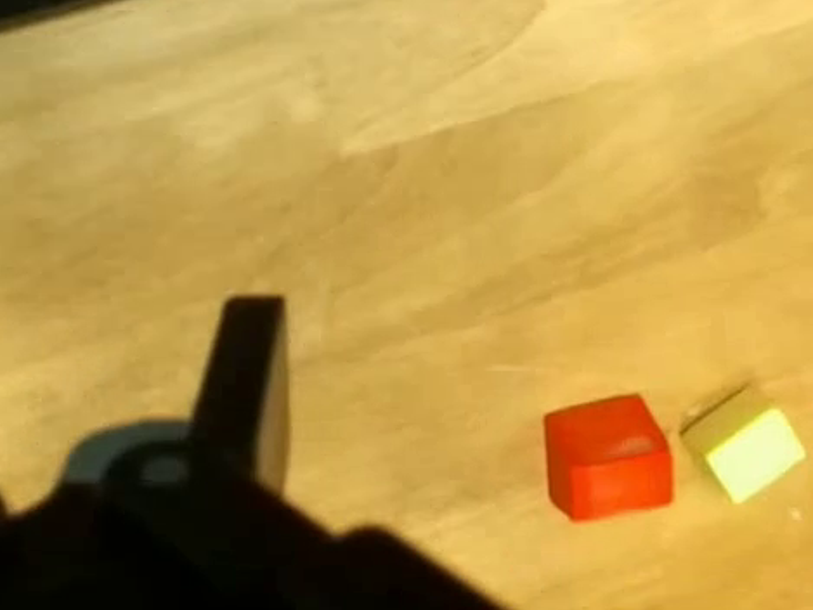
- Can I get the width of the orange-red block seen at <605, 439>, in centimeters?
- About 4.7 centimeters
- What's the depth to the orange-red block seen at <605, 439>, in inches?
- About 18.7 inches
